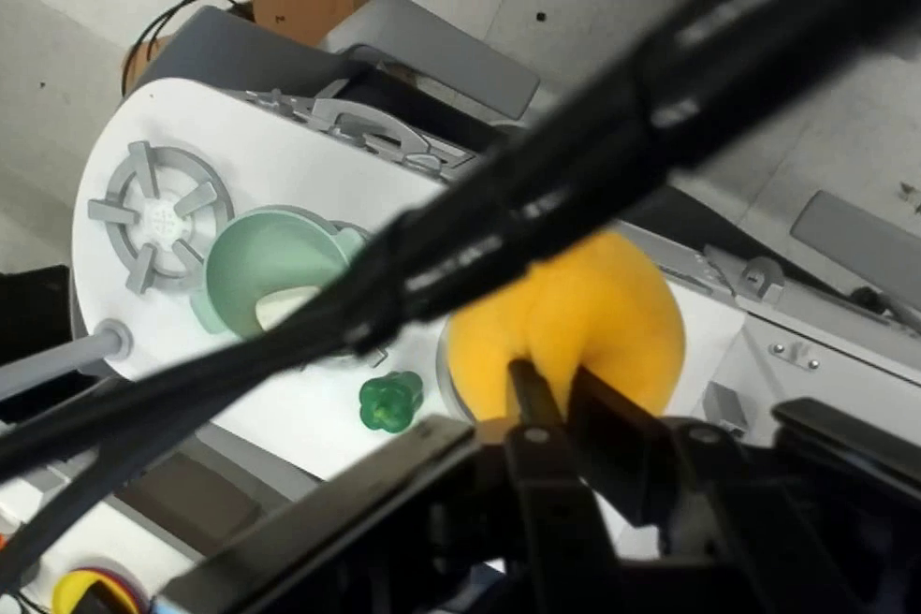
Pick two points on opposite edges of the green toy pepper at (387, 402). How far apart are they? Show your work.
True size ≈ 5.0 cm
Edge pixels: (359, 402), (421, 402)
Size in the image = 421 − 359 = 62 px
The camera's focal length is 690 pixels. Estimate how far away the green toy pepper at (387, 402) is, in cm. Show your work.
Depth = focal length × true size ÷ size in the image = 690 × 5.0 ÷ 62 = 55.6 cm
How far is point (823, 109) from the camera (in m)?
1.242
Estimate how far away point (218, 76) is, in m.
0.682
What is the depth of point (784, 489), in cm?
10.2
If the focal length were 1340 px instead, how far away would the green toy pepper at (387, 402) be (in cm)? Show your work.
Depth = focal length × true size ÷ size in the image = 1340 × 5.0 ÷ 62 = 108.1 cm
